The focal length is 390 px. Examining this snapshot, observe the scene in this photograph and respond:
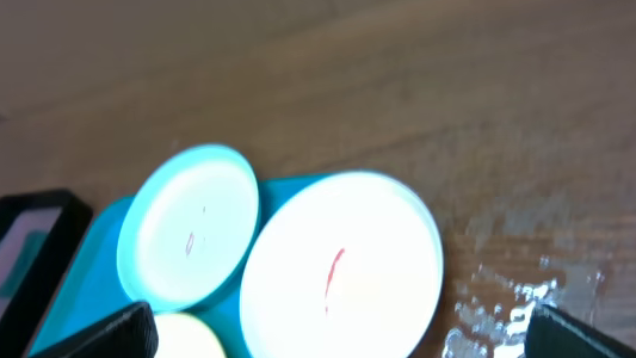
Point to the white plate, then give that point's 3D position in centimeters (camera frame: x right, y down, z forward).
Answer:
[343,281], at (2.2, 8.7, 32.8)

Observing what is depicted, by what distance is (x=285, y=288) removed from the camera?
13.68 inches

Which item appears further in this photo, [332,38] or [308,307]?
[332,38]

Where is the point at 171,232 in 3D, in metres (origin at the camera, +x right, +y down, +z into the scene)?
(-0.167, 0.061, 0.450)

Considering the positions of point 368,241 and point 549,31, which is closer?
point 368,241

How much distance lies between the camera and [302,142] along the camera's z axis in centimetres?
45.6

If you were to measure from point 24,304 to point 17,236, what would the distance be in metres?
0.177

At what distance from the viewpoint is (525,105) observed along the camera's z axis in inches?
14.10

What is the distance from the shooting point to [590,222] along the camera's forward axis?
28.1cm

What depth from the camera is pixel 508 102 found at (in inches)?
14.49

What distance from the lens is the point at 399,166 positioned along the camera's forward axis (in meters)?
0.382

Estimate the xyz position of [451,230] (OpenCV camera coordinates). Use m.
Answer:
(0.114, 0.044, 0.325)

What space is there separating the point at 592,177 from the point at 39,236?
0.678 m

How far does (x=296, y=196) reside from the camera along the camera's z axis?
1.250 feet

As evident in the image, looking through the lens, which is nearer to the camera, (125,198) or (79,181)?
(125,198)

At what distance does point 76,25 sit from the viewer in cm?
66.0

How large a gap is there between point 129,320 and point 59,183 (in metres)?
0.664

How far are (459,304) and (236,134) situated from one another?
347 mm
